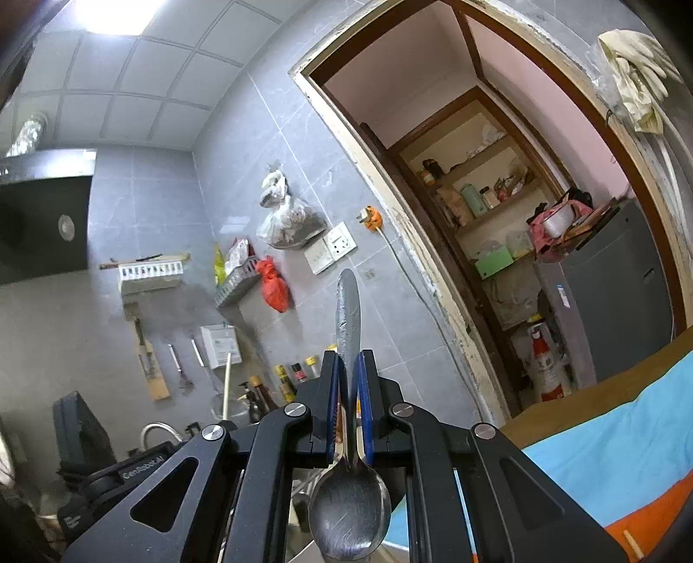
Estimate how far the spot at pixel (307, 359) lies from the spot at pixel (464, 130) in the physical scene.
a) 140 cm b) 199 cm
-> b
How far back from the lens is the spot at pixel (198, 254)?
a) 47 cm b) 70 cm c) 105 cm d) 159 cm
-> c
what is distance between the spot at pixel (191, 398) and the spot at pixel (513, 240)
a) 204 cm b) 377 cm
-> a
If I'm looking through this camera, how far away is the spot at pixel (464, 130)?
a) 81 cm b) 166 cm c) 705 cm d) 342 cm
-> b
